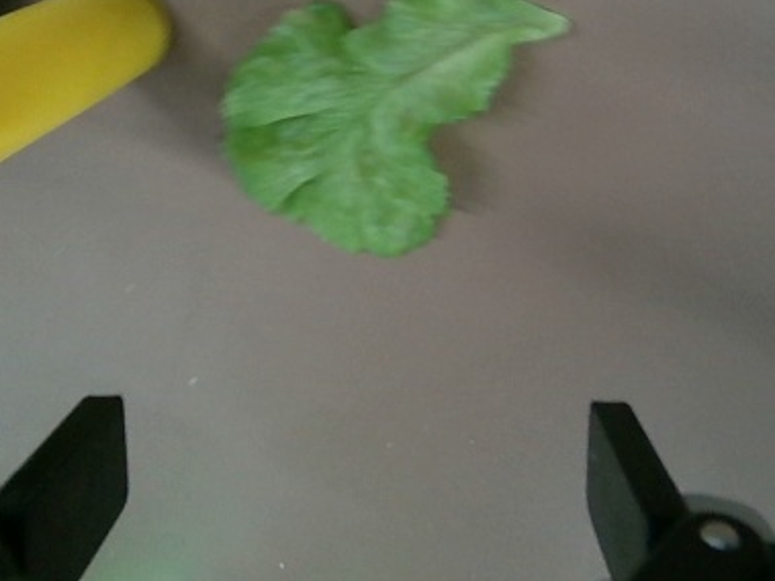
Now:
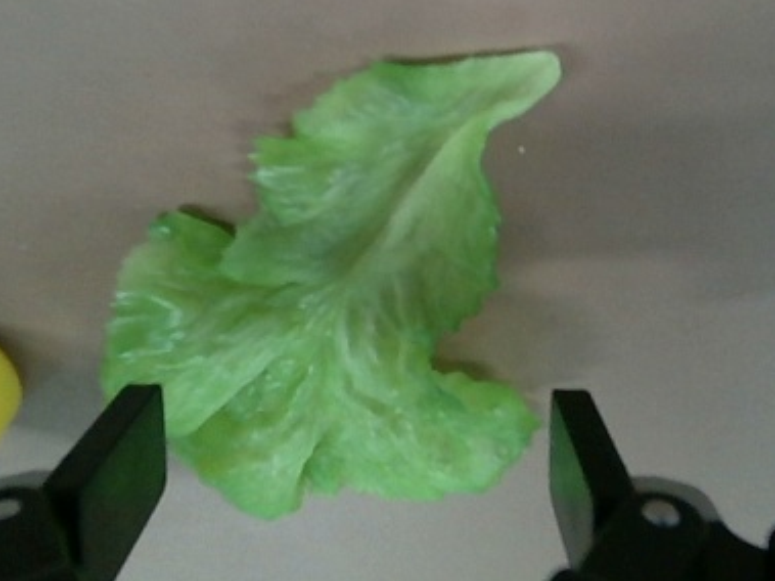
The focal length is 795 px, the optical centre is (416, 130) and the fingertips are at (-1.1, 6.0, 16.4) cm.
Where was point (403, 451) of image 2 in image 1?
[362, 203]
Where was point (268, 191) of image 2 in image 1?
[392, 14]
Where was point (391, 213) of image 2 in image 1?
[441, 59]
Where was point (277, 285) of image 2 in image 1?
[361, 66]
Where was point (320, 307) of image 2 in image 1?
[373, 93]
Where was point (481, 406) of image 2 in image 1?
[426, 190]
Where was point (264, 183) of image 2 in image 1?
[393, 8]
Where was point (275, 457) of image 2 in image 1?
[292, 167]
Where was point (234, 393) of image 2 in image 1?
[299, 114]
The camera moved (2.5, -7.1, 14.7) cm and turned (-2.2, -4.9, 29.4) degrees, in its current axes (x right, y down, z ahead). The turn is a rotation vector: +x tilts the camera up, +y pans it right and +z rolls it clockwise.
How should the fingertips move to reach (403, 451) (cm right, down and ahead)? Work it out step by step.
Match in image 1: (362, 203)
Lens distortion: small
Without the rotation = (362, 203) rotated by (2.2, 4.9, -29.4) degrees = (462, 174)
Disparity in y = 174 - 451 = -277 px
Pixels from centre = 174 - 130 = 44 px
Depth = (focal length × move down - pixels from centre × move ahead) / disparity = (795 × (-7.1) - 44 × 14.7) / (-277) = (-5644.5 - 646.8) / (-277) = -6291.3 / (-277) = 22.7 cm
Right of the camera = (x - centre x) × depth / focal length = (403 - 416) × 22.7 / 795 = -0.4 cm
Down from the camera = (y - centre y) × depth / focal length = (451 - 130) × 22.7 / 795 = 9.2 cm
From the fingertips = (right, down, depth) - fingertips = (-0.4, 9.2, 22.7) - (-1.1, 6.0, 16.4) = (0.7, 3.2, 6.3) cm
Is that point where the fingertips would close? no
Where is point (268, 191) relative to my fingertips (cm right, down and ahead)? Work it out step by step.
Match in image 1: (392, 14)
Lens distortion: small
Without the rotation = (392, 14) rotated by (2.2, 4.9, -29.4) degrees = (395, -6)
Disparity in y = -6 - 191 = -197 px
Pixels from centre = -6 - 130 = -136 px
Depth = (focal length × move down - pixels from centre × move ahead) / disparity = (795 × (-7.1) - (-136) × 14.7) / (-197) = (-5644.5 - (-1999.2)) / (-197) = -3645.3 / (-197) = 18.5 cm
Right of the camera = (x - centre x) × depth / focal length = (268 - 416) × 18.5 / 795 = -3.4 cm
Down from the camera = (y - centre y) × depth / focal length = (191 - 130) × 18.5 / 795 = 1.4 cm
From the fingertips = (right, down, depth) - fingertips = (-3.4, 1.4, 18.5) - (-1.1, 6.0, 16.4) = (-2.3, -4.6, 2.1) cm
Is that point where the fingertips would close? no
